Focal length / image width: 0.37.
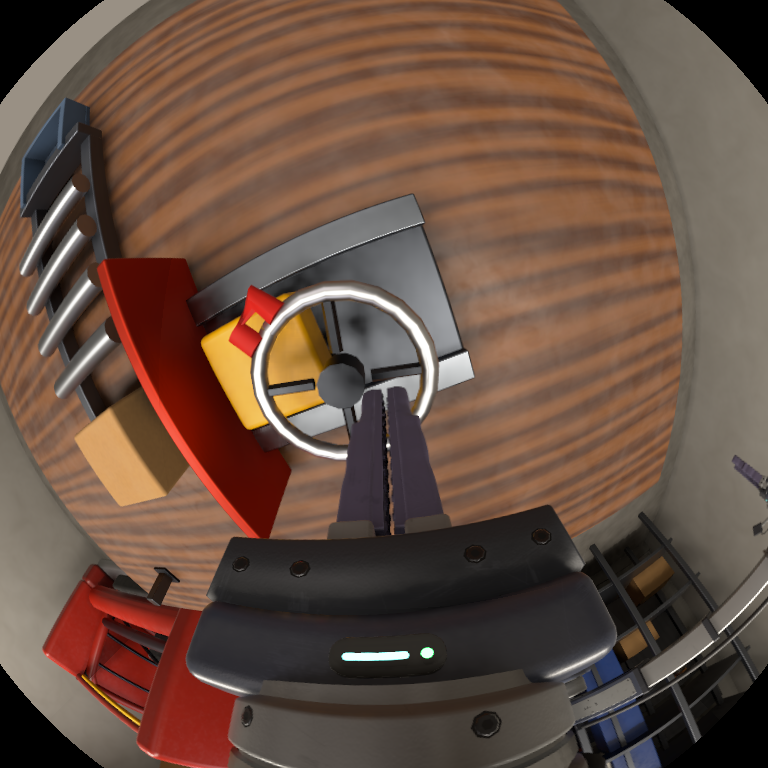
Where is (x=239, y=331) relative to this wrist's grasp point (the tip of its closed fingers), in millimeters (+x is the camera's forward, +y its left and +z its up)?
(-18, 85, 40)

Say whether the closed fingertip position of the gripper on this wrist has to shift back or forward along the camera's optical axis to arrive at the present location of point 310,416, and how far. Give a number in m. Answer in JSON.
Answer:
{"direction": "forward", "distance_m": 0.104}

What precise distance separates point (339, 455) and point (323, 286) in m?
0.109

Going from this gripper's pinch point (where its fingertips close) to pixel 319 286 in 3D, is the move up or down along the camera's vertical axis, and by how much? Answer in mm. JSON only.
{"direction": "up", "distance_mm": 64}

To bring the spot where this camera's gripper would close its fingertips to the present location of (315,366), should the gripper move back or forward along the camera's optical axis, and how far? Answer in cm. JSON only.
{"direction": "forward", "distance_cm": 4.2}

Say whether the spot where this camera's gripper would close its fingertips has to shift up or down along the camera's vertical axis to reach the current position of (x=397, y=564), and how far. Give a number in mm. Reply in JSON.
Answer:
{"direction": "down", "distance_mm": 27}

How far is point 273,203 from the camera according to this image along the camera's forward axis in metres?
0.229

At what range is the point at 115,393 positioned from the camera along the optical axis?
11.33 inches

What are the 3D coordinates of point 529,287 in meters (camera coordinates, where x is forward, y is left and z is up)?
(0.271, -0.157, 0.104)

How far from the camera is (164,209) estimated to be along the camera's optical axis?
0.703 feet

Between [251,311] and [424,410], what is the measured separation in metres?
0.120

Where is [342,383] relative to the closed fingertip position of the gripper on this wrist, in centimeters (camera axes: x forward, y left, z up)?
(-0.6, 2.5, 1.0)

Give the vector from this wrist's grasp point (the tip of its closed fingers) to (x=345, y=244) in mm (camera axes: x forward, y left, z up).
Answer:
(50, 33, 126)

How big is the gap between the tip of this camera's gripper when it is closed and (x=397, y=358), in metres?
0.107

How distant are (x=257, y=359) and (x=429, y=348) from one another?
0.103 metres

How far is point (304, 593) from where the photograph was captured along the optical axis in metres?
0.045

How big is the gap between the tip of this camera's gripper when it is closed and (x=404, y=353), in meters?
0.108

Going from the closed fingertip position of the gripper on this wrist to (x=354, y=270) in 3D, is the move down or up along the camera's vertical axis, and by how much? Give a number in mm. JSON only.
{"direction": "up", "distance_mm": 110}

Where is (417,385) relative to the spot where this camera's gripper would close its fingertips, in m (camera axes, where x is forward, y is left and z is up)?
(0.098, -0.030, 0.009)

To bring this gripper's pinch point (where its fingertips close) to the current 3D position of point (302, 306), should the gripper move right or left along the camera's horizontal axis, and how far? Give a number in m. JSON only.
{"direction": "left", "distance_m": 0.047}
